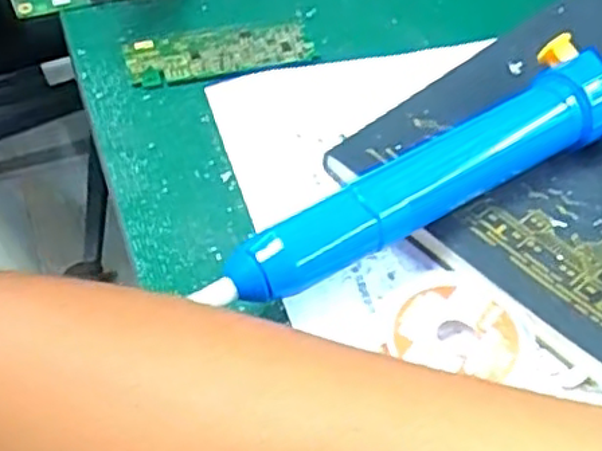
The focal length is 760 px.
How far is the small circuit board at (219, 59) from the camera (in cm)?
36.1
